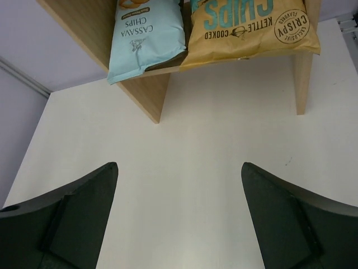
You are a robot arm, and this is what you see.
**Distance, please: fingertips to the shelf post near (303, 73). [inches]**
Approximately 13.9 in.

